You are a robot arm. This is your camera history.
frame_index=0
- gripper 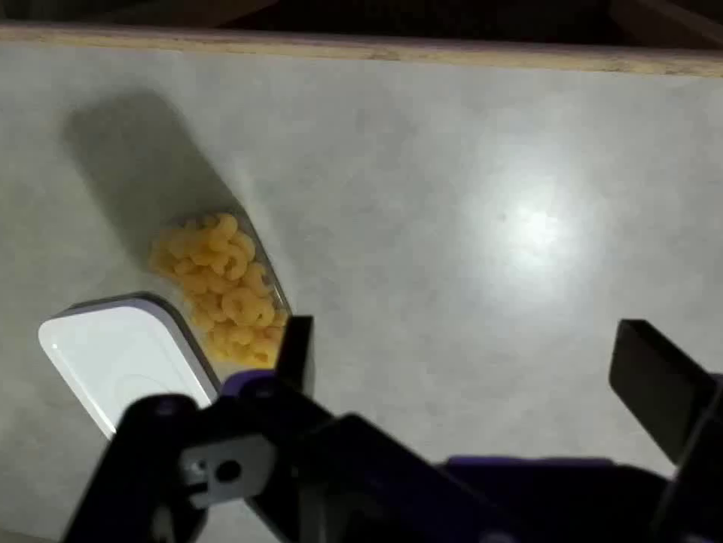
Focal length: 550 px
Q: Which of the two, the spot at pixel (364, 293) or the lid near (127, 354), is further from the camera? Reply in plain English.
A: The spot at pixel (364, 293) is farther.
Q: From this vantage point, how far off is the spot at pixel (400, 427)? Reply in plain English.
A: Roughly 59.9 centimeters from the viewpoint.
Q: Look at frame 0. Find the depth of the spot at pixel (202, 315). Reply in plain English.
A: Approximately 50.7 centimeters.
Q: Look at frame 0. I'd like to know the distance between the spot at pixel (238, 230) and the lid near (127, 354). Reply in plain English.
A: That's roughly 15.4 centimeters.
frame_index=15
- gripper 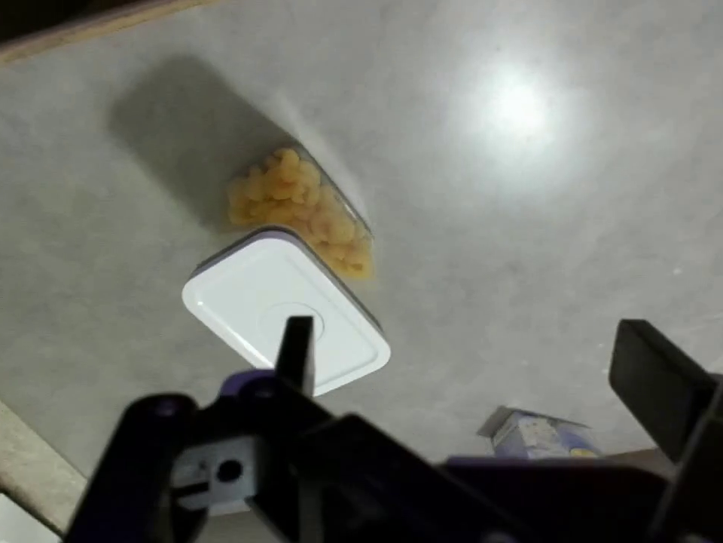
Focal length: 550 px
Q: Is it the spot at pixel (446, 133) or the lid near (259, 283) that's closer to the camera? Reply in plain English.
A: The lid near (259, 283) is nearer.
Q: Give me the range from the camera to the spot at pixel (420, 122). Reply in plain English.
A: It's 49.9 centimeters away.
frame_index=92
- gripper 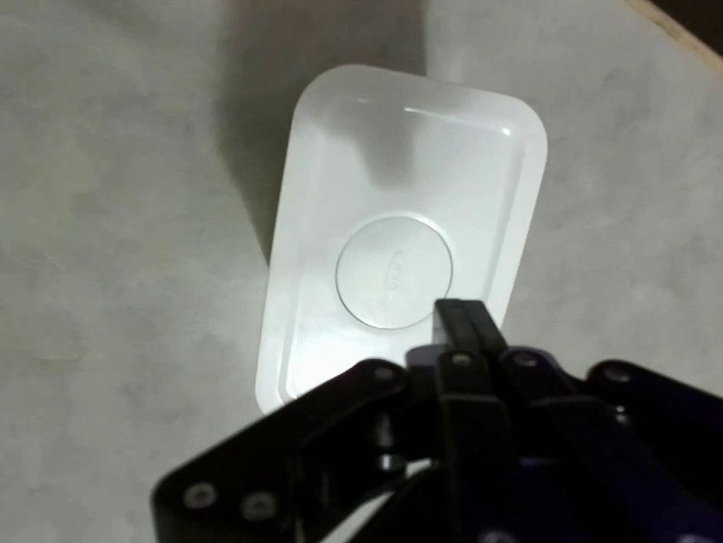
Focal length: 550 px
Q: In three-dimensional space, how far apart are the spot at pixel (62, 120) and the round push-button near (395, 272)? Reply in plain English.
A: Somewhere around 25.0 centimeters.
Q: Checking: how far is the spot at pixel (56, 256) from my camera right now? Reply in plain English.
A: 37.5 centimeters, roughly.
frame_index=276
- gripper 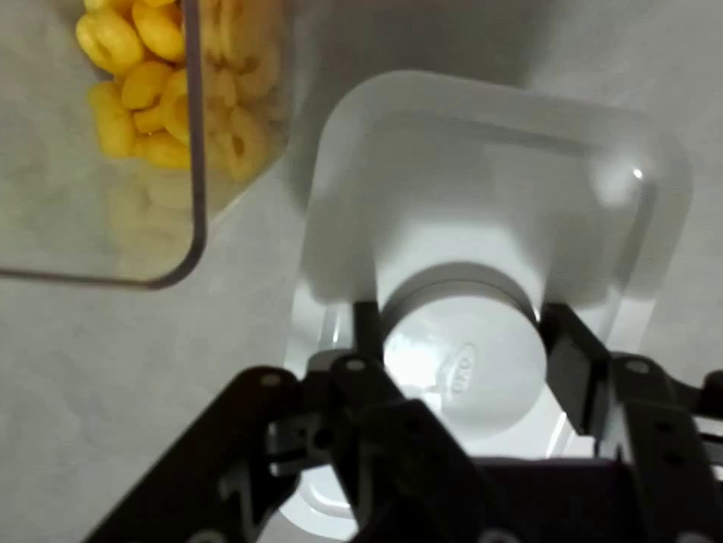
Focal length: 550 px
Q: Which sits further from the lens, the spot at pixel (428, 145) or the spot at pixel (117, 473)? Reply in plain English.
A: I think the spot at pixel (117, 473).
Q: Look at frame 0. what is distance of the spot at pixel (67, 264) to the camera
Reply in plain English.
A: Around 56.2 centimeters.
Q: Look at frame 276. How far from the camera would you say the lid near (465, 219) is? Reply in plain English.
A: 17.2 centimeters from the camera.
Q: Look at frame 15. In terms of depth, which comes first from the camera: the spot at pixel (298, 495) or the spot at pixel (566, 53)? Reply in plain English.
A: The spot at pixel (298, 495) is nearer.
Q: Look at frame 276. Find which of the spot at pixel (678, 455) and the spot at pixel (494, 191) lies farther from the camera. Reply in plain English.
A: Farther: the spot at pixel (494, 191)
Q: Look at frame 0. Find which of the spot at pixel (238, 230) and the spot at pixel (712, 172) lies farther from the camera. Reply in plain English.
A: Farther: the spot at pixel (238, 230)
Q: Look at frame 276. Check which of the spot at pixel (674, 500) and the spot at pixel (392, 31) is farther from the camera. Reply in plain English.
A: The more distant is the spot at pixel (392, 31).
